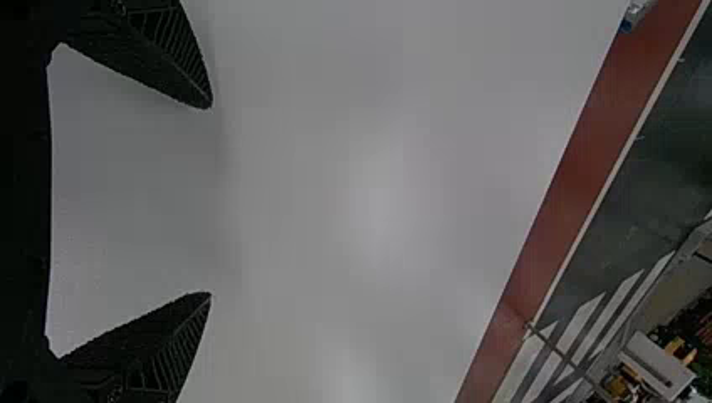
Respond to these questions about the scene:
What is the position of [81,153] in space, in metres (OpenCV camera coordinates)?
(-0.129, -0.022, 0.169)

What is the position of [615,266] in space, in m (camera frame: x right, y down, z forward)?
(2.730, 0.698, 3.795)

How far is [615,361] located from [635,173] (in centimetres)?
543.4

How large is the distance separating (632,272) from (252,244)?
17.537ft

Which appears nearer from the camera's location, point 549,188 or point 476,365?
point 549,188

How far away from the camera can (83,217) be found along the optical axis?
183 millimetres

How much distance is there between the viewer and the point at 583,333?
4.601m

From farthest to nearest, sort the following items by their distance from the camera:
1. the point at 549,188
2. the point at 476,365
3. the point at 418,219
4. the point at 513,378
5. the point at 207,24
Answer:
the point at 513,378, the point at 476,365, the point at 549,188, the point at 418,219, the point at 207,24

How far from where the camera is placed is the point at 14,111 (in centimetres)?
8.6

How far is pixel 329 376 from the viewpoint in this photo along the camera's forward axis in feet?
1.277

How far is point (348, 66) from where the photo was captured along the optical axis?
8.47 inches

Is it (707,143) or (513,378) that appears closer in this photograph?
(707,143)

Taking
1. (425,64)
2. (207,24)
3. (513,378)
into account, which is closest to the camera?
(207,24)

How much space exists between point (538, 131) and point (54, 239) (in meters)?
0.380

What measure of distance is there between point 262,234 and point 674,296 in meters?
8.867

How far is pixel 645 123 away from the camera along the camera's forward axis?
242.2 centimetres

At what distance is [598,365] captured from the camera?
6096 millimetres

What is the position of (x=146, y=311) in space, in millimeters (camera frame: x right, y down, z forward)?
(-134, 71, 231)

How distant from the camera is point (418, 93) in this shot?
9.96 inches

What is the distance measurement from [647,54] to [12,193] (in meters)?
2.687

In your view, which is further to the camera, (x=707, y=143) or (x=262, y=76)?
(x=707, y=143)

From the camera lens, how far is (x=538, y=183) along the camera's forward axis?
40.4 cm
